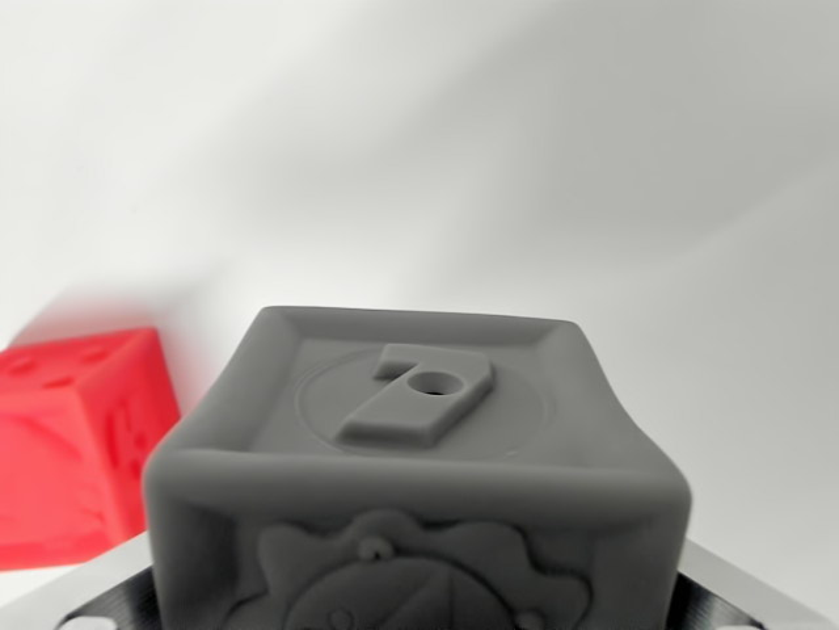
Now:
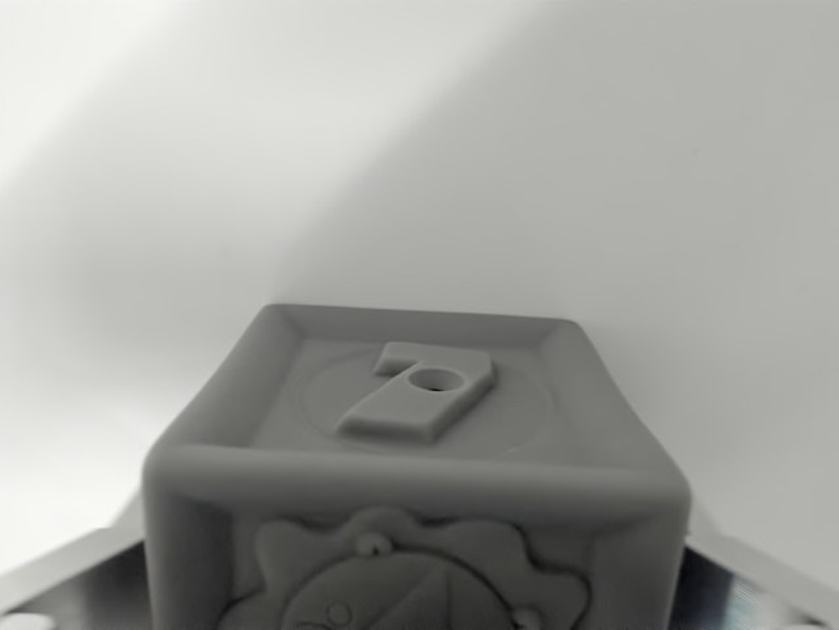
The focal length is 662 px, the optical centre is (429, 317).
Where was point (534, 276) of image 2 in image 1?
[681, 144]
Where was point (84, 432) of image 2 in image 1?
[421, 219]
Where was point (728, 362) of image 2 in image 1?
[779, 201]
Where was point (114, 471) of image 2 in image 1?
[432, 244]
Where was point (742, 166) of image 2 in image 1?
[796, 91]
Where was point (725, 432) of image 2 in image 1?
[773, 243]
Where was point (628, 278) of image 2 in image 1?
[731, 149]
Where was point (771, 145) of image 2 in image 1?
[812, 81]
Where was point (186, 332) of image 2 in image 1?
[488, 164]
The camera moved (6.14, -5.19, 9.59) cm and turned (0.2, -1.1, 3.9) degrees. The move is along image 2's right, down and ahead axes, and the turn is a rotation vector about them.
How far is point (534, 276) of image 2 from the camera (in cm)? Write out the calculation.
Same point in image 1: (681, 144)
Lens distortion: small
Without the rotation = (681, 144) rotated by (-0.2, 1.1, -3.9) degrees = (683, 128)
Shift in x = 683 - 534 = 149 px
Pixels from centre = 683 - 429 = 254 px
Depth = (focal length × move right - pixels from centre × move ahead) / shift = (662 × 6.14 - 254 × 9.59) / 149 = (4064.68 - 2435.86) / 149 = 1628.82 / 149 = 10.9 cm
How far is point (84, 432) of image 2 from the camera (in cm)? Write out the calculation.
Same point in image 1: (421, 219)
Lens distortion: small
Without the rotation = (421, 219) rotated by (-0.2, 1.1, -3.9) degrees = (427, 222)
Shift in x = 427 - 84 = 343 px
Pixels from centre = 427 - 429 = -2 px
Depth = (focal length × move right - pixels from centre × move ahead) / shift = (662 × 6.14 - (-2) × 9.59) / 343 = (4064.68 - (-19.18)) / 343 = 4083.86 / 343 = 11.9 cm
